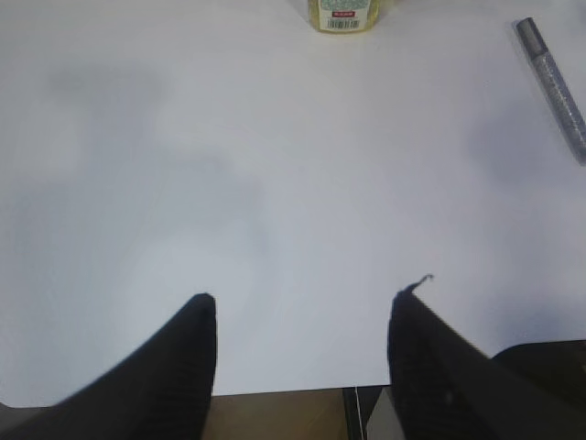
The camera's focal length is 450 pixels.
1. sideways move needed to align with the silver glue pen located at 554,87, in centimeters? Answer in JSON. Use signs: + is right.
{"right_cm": 20.9}
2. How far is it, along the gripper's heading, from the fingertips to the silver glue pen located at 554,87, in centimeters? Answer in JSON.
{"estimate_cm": 28.1}
